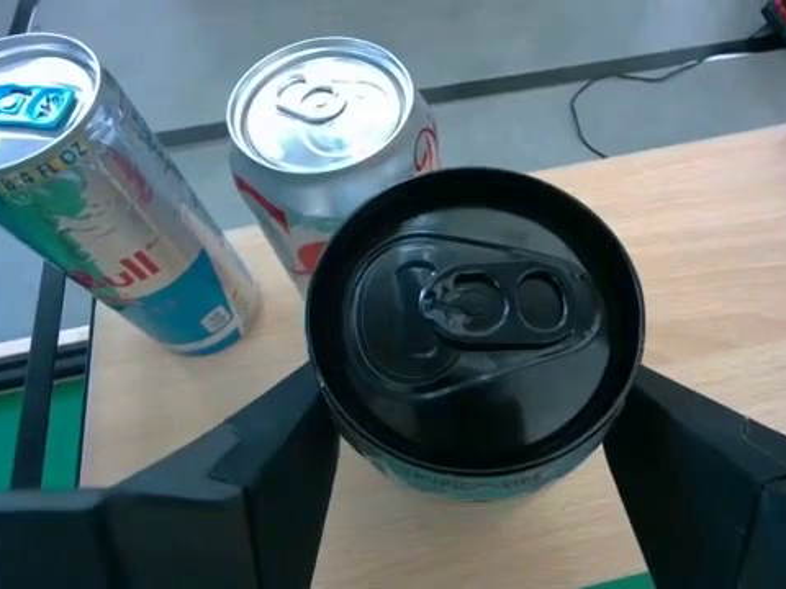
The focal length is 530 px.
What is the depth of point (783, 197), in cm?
27.6
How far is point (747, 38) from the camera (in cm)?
175.7
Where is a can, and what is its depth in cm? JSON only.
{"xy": [35, 139], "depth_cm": 13.8}
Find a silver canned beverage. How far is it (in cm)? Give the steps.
Pixel: (329, 116)
Endpoints: (244, 198), (416, 92)
Apparent size = sqrt((416 - 244)^2 + (198 - 92)^2) = 202 px
Actual size ≈ 5.9 cm
Depth = focal length * actual size / apparent size = 530 * 5.9 / 202 = 15.5 cm
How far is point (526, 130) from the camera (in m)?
1.595
